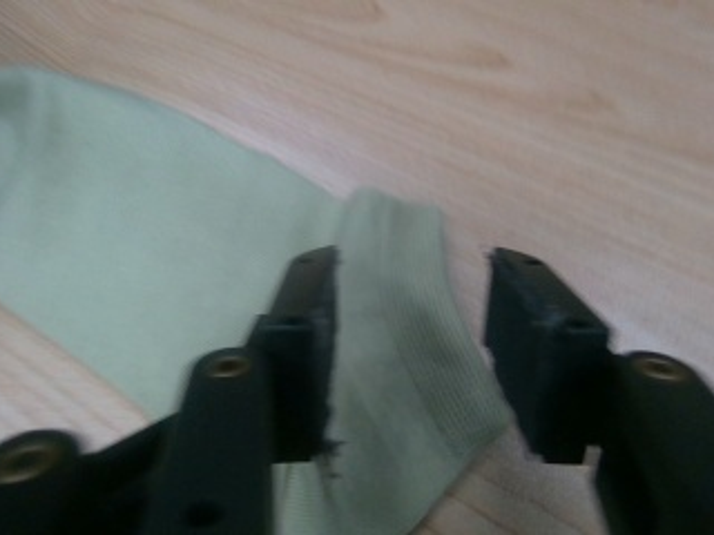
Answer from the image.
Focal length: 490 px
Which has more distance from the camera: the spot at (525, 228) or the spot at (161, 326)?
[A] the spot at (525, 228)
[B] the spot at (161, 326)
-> [A] the spot at (525, 228)
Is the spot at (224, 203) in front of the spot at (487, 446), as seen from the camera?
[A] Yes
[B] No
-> [B] No
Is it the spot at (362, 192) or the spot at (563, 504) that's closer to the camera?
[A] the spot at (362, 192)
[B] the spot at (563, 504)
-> [B] the spot at (563, 504)
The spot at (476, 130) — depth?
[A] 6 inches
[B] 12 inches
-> [A] 6 inches
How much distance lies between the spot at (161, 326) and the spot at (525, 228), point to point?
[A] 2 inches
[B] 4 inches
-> [B] 4 inches
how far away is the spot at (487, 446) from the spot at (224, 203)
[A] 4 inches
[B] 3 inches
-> [A] 4 inches
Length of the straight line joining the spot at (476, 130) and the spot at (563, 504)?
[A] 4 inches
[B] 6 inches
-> [A] 4 inches
